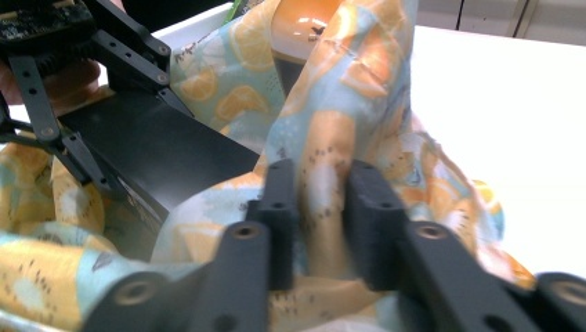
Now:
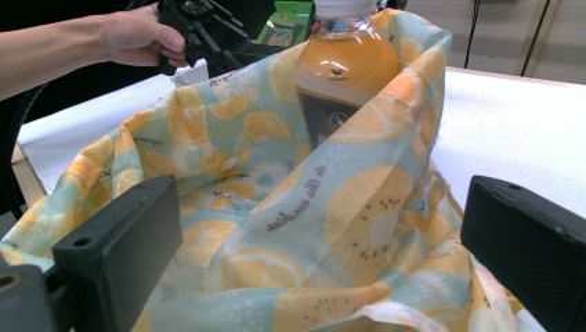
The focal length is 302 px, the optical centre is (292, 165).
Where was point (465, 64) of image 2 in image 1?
[456, 26]
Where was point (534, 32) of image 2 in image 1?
out of view
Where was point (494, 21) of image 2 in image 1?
out of view
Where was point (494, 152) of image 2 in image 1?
[488, 123]
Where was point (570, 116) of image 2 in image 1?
[567, 82]
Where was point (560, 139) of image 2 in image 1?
[557, 107]
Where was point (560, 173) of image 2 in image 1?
[556, 145]
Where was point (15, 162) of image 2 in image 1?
out of view
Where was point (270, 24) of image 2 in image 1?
out of view
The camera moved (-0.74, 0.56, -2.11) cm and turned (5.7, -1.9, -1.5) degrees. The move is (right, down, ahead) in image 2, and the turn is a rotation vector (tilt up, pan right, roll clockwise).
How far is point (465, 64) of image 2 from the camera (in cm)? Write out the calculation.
Match in image 1: (456, 26)
Lens distortion: small
Without the rotation = (456, 26) rotated by (-5.7, 1.9, 1.5) degrees = (466, 63)
Shift in x = 466 - 465 = 1 px, too small to triangulate
Depth ≈ 135.0 cm
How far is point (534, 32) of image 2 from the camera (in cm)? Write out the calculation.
Match in image 1: out of view, so can't triangulate
Depth ≈ 118.3 cm
